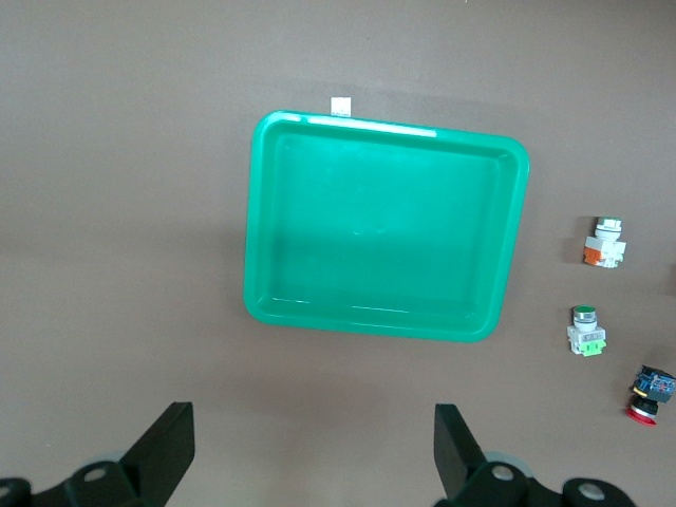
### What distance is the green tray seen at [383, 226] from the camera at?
53.1 cm

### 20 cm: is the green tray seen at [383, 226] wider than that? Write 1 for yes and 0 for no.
1

